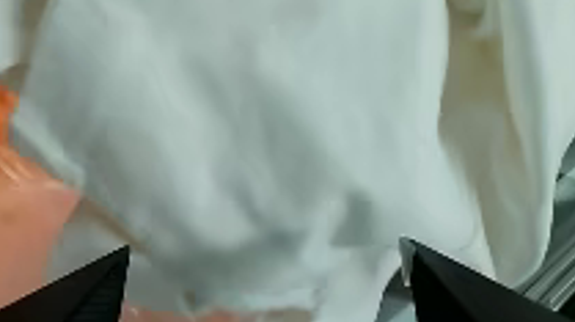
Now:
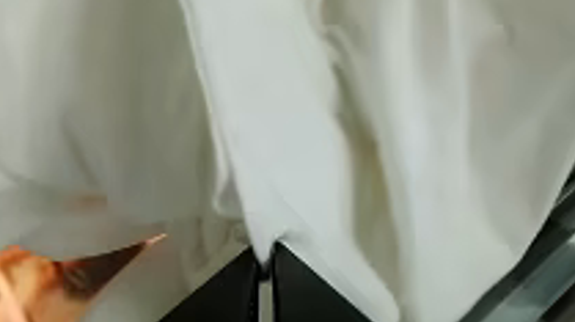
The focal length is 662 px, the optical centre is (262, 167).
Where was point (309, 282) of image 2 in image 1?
on the gripper
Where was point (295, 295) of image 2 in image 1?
on the gripper
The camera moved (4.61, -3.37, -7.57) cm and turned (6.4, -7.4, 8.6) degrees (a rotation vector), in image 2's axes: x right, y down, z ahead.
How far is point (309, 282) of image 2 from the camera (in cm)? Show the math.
Same point in image 1: it moves with the camera, so can't triangulate
Estimated depth ~ 14.2 cm
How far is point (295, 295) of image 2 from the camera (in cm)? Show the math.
Same point in image 1: it moves with the camera, so can't triangulate
Estimated depth ~ 13.8 cm
